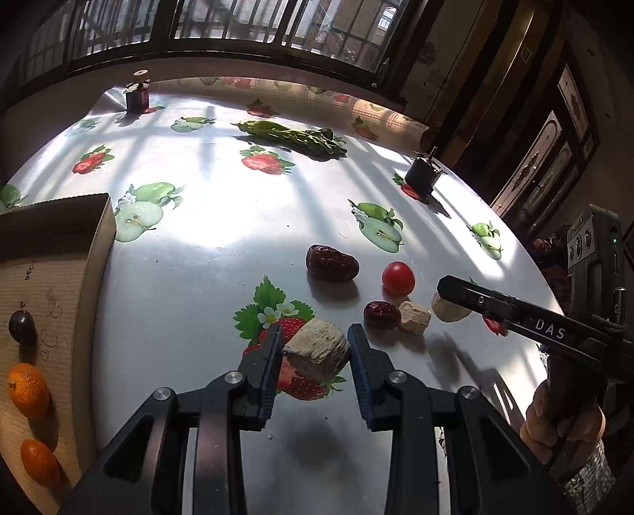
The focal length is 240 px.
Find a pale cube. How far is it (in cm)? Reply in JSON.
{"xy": [413, 317], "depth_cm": 18.3}
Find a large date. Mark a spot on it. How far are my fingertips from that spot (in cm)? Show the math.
Where the fingertips would meet: pixel (315, 330), depth ≈ 13.1 cm
Large date: pixel (332, 264), depth ≈ 18.9 cm
Ahead = object depth - fingertip depth = 18.9 - 13.1 = 5.8 cm
Right of the fingertips ≈ 1.3 cm
Down from the fingertips ≈ -3.7 cm
Distance = sqrt(ahead^2 + right^2 + down^2) = sqrt(5.8^2 + 1.3^2 + (-3.7)^2) = 7.0 cm
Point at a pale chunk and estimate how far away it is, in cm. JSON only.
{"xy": [317, 350], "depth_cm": 10.1}
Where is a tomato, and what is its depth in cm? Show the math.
Position in the image: (398, 278)
Edge pixels: (395, 261), (401, 296)
Span in the image = sqrt((401 - 395)^2 + (296 - 261)^2) = 36 px
Actual span ≈ 3.2 cm
Distance from the camera = focal length * actual span / span in the image = 240 * 3.2 / 36 = 21.3 cm
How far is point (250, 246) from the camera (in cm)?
20.2
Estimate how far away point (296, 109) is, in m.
0.491
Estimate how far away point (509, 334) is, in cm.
24.0
